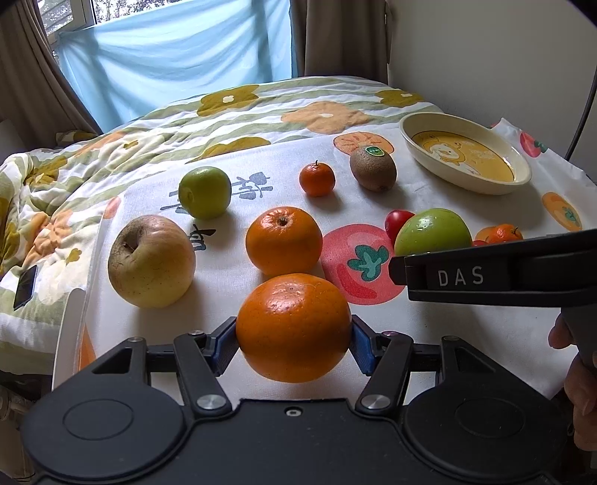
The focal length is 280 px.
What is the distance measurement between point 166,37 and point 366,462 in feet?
5.530

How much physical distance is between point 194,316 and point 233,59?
61.18 inches

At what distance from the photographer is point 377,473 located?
0.039 m

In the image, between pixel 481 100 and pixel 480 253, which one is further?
pixel 481 100

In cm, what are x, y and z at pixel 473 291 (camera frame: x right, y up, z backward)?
(7.1, -1.3, -9.3)

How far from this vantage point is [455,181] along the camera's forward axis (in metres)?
0.271

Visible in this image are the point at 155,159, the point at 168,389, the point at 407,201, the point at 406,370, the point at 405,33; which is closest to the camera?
the point at 406,370

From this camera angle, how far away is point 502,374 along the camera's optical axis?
0.202ft

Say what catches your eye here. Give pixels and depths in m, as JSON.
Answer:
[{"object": "large round glossy orange", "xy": [294, 332], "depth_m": 0.113}]

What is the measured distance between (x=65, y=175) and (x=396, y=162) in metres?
1.094

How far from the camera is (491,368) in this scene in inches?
2.68

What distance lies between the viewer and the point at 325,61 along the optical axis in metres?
1.227

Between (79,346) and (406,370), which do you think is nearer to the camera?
(406,370)

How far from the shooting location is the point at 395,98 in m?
0.937

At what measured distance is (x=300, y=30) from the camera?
1.110 meters

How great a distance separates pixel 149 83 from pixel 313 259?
1572 millimetres

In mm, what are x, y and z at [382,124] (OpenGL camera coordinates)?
(287, 436, -798)

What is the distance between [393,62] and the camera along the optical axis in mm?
1178
